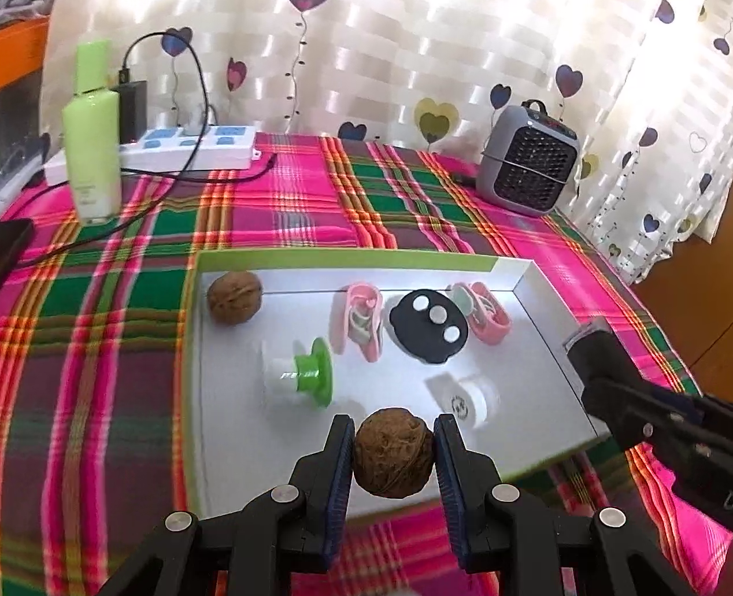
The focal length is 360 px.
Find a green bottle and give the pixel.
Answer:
(93,133)

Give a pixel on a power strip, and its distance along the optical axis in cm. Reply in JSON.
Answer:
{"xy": [186, 145], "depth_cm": 30.8}

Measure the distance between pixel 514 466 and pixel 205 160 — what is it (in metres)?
0.372

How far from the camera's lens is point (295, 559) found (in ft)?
0.199

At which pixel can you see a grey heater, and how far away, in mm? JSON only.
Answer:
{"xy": [529, 159], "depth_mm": 367}

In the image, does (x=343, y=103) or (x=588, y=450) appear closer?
(x=588, y=450)

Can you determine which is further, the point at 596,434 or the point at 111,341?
the point at 596,434

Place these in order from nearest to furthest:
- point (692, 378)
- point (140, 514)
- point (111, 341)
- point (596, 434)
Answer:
point (140, 514)
point (111, 341)
point (596, 434)
point (692, 378)

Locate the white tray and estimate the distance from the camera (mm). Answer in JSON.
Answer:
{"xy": [544, 300], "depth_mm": 249}

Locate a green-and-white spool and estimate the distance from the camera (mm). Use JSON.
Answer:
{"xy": [306, 373], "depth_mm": 155}

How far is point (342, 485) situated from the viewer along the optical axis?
0.280 feet

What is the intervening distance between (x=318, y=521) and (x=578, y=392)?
0.219 metres

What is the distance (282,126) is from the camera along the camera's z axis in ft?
1.511

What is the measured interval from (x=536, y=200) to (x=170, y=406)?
434 mm

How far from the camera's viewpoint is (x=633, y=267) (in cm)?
77.0

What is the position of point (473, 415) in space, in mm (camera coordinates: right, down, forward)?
(52, 57, 162)

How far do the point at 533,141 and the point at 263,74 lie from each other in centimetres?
35.2

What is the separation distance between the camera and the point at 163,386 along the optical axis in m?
0.158

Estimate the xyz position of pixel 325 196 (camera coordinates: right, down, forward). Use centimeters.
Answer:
(-3.9, -9.6, 32.6)

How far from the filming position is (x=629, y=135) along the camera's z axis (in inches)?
20.50

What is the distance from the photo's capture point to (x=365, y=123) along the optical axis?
0.480 meters

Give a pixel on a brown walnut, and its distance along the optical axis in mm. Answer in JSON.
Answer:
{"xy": [393, 451], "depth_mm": 100}

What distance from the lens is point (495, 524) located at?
0.064m
